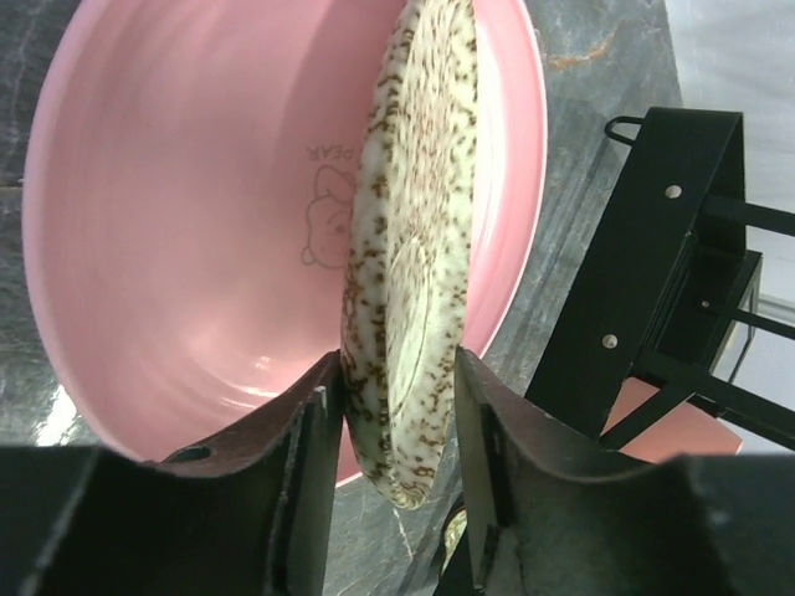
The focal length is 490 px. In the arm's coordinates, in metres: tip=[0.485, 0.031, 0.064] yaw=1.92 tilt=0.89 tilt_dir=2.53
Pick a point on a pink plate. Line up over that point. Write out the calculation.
Pink plate: pixel (200, 123)
Where the gripper would land: (396, 359)
Offset right in the picture ≈ -0.029 m
Offset up in the picture ≈ 0.068 m
Picture right, in the arm's axes = (cos(yaw), sin(yaw)) = (cos(1.92), sin(1.92)) = (-0.342, 0.940)
Picture up, in the arm's axes = (-sin(yaw), cos(yaw)) = (-0.940, -0.342)
Move = offset right × picture right + offset up × picture up = -0.029 × (-0.342, 0.940) + 0.068 × (-0.940, -0.342) = (-0.054, -0.051) m
New position = tip + move = (0.485, 0.031) + (-0.054, -0.051) = (0.431, -0.020) m
Distance to move = √((-0.054)² + (-0.051)²) = 0.074 m
Already lined up (within 0.02 m)? 0.074 ≥ 0.02, so no
